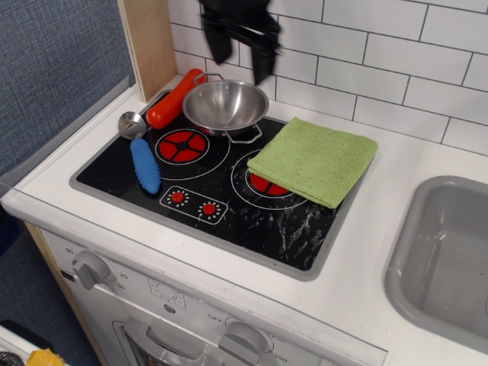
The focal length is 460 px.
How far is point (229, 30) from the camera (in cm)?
45.4
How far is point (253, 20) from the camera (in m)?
0.425
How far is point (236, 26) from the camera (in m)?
0.452
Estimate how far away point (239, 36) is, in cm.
44.9
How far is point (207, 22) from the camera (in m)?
0.458
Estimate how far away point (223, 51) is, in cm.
49.3
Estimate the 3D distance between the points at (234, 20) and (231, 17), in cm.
0.5
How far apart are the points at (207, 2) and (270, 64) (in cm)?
8.5
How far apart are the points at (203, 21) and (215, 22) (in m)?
0.012
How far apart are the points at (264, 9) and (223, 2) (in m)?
0.040
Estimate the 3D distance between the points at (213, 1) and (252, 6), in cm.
4.7
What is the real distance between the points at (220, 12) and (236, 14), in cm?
2.3
